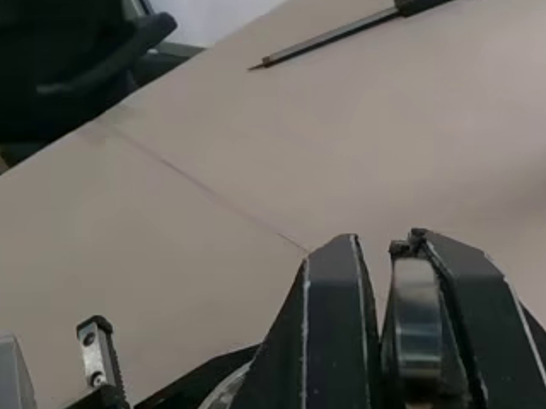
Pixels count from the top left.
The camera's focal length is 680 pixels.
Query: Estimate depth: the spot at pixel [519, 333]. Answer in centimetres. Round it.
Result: 7 centimetres
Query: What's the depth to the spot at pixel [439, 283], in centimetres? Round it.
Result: 8 centimetres
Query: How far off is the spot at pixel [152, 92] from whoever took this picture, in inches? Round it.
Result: 28 inches
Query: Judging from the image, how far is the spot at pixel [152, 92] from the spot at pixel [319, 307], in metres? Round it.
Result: 0.65 metres
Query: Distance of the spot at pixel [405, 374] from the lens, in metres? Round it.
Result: 0.06 metres
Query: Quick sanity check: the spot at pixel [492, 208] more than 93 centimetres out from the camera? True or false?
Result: False
